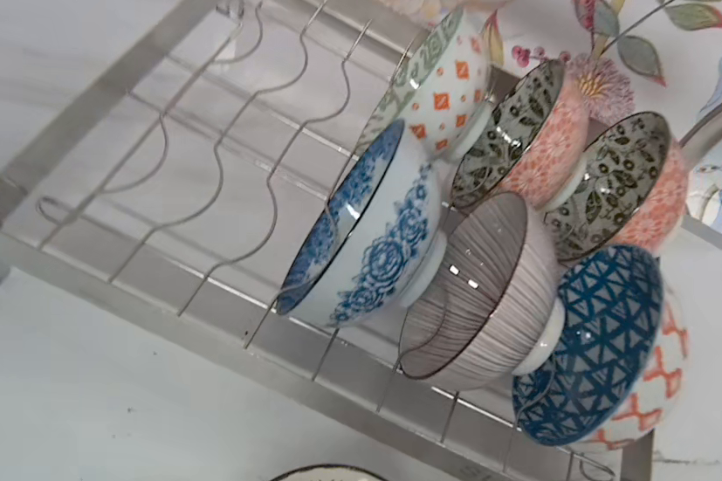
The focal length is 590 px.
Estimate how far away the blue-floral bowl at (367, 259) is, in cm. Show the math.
Real size: about 9.3 cm
Edges: (327, 327), (428, 158)
Size in the image = sqrt((428 - 327)^2 + (327 - 158)^2) = 197 px
Distance from the camera = focal length * real size / size in the image = 590 * 9.3 / 197 = 27.9 cm
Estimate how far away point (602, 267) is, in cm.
35.8
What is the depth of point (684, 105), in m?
0.54
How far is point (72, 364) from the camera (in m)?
0.31
